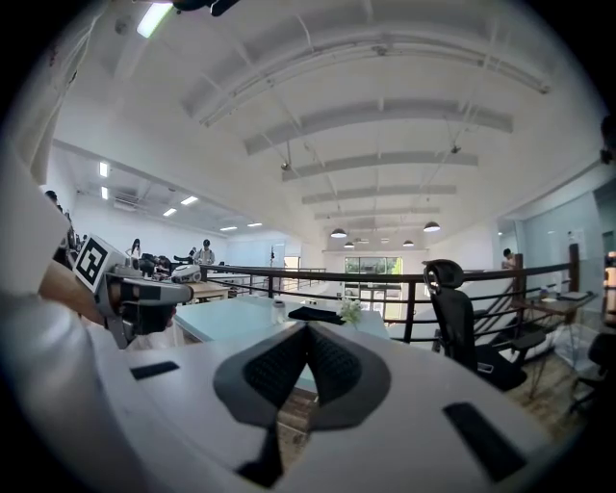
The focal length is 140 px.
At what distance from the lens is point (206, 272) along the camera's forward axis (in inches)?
82.95

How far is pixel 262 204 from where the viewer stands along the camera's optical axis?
373.1 centimetres

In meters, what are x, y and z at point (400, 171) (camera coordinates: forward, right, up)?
(3.467, 2.576, 2.151)

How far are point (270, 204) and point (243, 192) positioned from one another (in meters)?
1.00

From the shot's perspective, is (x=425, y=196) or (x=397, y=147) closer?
(x=397, y=147)

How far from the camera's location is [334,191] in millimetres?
4767

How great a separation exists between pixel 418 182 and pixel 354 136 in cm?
277.8

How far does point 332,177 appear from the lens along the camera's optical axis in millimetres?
4135

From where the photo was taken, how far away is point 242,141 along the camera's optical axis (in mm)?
2603

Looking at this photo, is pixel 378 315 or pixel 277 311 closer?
pixel 277 311

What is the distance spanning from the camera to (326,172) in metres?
3.70

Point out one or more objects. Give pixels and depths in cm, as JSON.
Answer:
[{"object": "table", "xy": [226, 320], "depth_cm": 67.3}]

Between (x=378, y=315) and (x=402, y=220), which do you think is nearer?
(x=378, y=315)

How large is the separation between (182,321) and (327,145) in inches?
148.35

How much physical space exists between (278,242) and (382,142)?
4.83 metres

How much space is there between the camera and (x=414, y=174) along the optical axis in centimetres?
345.4

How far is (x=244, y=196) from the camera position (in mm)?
3178

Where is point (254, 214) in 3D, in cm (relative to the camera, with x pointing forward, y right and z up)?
(351.6, -140.8, 84.8)
